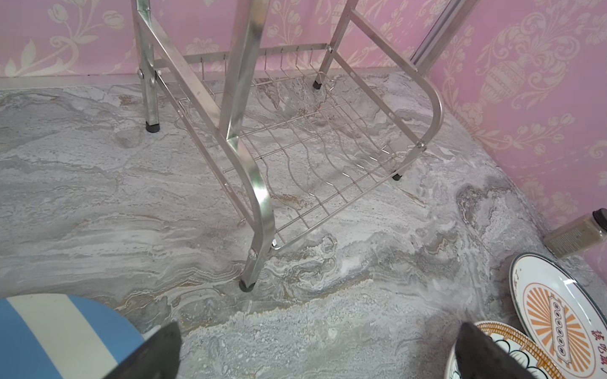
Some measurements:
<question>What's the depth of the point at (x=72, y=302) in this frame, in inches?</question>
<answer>About 10.0 in</answer>
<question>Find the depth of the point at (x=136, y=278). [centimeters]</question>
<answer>About 28.6 cm</answer>
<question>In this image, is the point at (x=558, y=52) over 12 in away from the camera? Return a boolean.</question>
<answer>True</answer>
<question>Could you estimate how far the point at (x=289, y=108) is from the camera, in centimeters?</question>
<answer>About 49.8 cm</answer>
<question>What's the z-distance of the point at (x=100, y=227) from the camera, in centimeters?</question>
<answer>About 29.9 cm</answer>
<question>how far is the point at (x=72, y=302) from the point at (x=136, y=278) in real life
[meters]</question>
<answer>About 0.048 m</answer>
